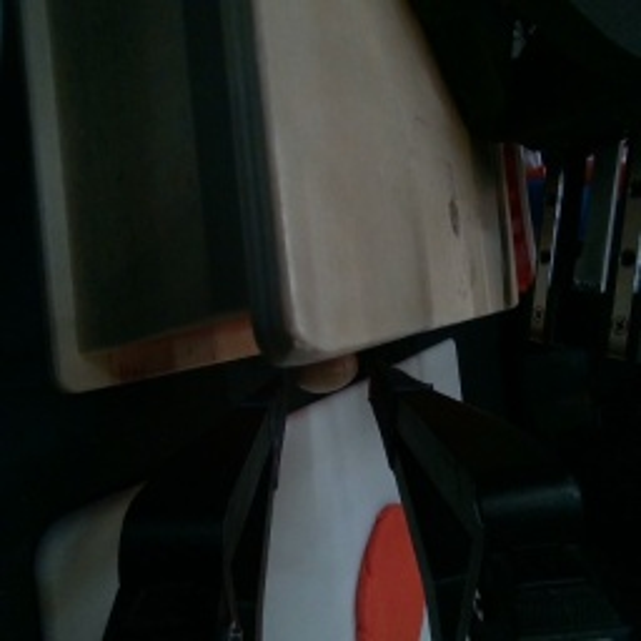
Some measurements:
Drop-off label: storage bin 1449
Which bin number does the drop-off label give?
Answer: The label gives bin number 1449.
Measure how far the surface at (199, 401) and the single small knob located at (321, 374) are from each other. Use cm. Round it.
Answer: 7 cm
Is the surface at (589, 612) farther from the camera than the surface at (86, 579), or is it the other way around?
Answer: The surface at (86, 579)
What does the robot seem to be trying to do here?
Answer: It seems to be reaching for the small round wooden piece, perhaps to pull open the wooden box-like object.
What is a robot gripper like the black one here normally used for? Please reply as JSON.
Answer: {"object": "robot gripper", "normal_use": "grasping, holding and moving objects"}
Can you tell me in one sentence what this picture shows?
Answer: In a dimly lit scene, a black two-fingered gripper reaches toward a small round wooden piece beside a pale wooden box-like object, with a white surface and a red-orange rounded shape below.
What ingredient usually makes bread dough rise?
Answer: Yeast
